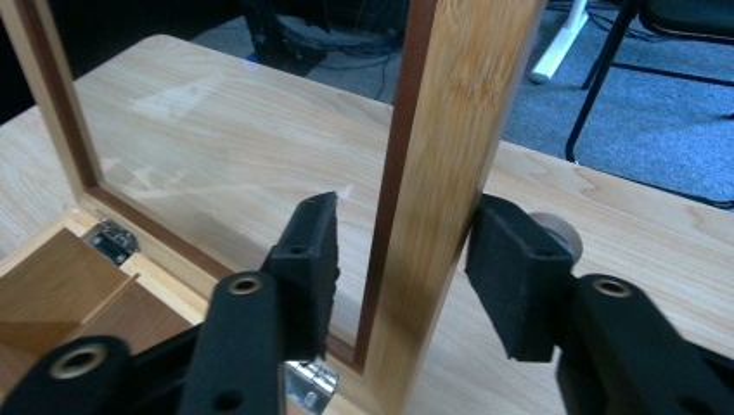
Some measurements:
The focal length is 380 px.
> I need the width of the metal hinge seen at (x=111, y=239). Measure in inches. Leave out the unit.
0.7
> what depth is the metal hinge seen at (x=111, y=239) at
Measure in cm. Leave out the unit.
21.3
